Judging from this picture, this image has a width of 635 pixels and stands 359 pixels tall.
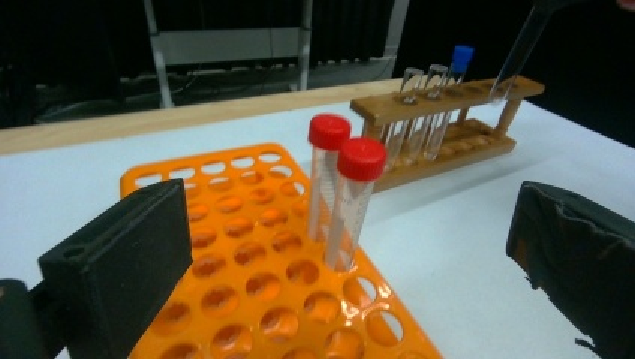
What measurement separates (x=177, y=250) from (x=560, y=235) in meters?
0.088

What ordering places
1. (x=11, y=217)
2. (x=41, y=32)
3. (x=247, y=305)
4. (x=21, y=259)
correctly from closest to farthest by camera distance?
(x=247, y=305), (x=21, y=259), (x=11, y=217), (x=41, y=32)

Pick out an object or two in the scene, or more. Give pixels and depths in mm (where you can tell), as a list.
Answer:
- orange rack (255,262): 180 mm
- held tube (517,51)

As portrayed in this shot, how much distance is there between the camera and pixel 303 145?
0.373m

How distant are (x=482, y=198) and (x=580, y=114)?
82.0cm

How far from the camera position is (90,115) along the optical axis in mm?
1610

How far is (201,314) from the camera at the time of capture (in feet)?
0.500

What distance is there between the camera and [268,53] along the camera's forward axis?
179.2 centimetres

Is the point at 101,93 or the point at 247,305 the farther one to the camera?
the point at 101,93

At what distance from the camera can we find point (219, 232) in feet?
0.637

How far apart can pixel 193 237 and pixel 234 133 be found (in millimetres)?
207

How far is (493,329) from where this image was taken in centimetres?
21.3

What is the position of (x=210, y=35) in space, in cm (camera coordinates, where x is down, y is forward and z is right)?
(-70.9, 158.0, -52.4)

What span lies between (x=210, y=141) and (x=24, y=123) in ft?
4.933

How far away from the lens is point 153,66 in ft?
6.456

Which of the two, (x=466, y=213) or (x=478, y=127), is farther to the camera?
(x=478, y=127)

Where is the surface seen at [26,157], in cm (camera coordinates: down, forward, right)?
(-2.1, 30.7, -27.8)

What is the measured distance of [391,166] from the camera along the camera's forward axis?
12.56 inches
